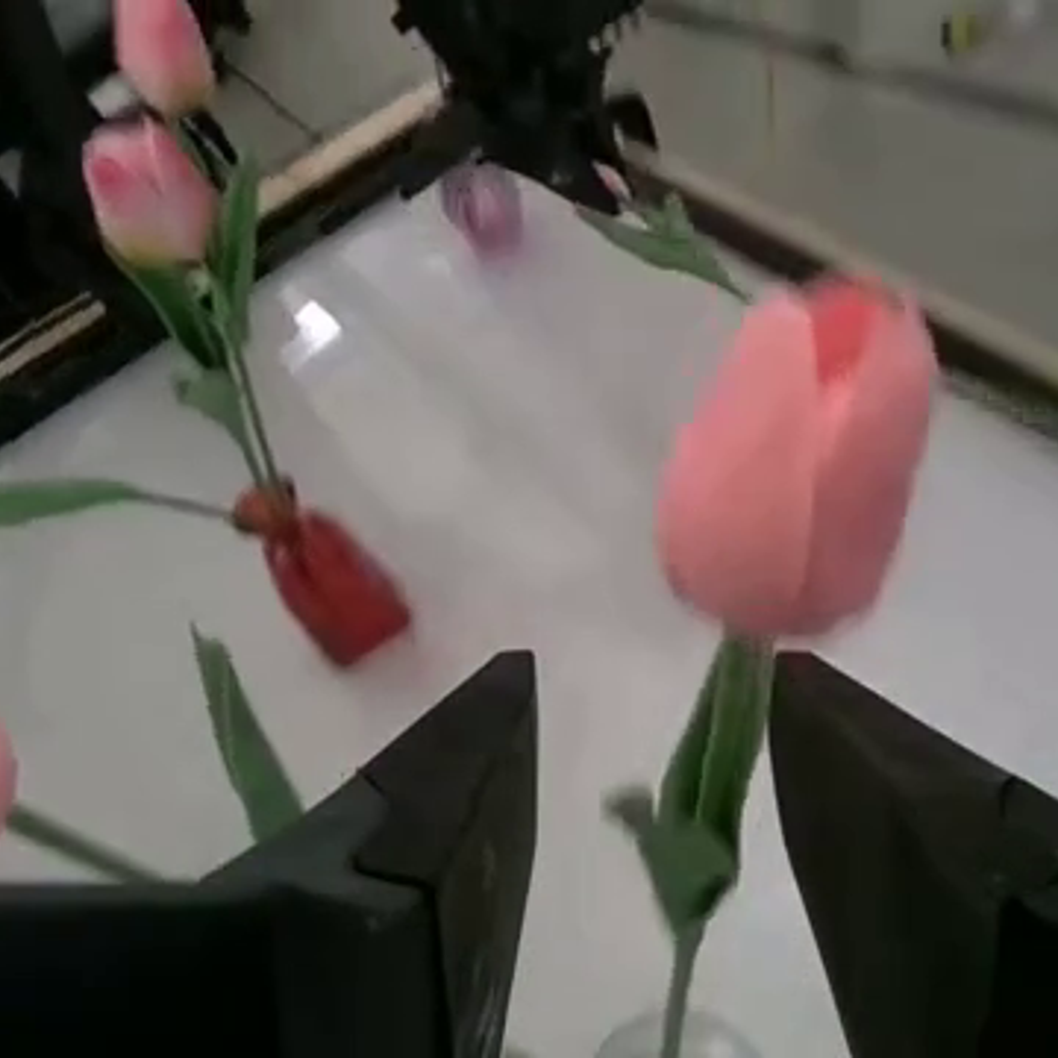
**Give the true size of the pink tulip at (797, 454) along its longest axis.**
4.5 cm.

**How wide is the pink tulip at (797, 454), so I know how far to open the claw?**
2.7 cm.

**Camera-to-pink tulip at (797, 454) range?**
10.7 cm.

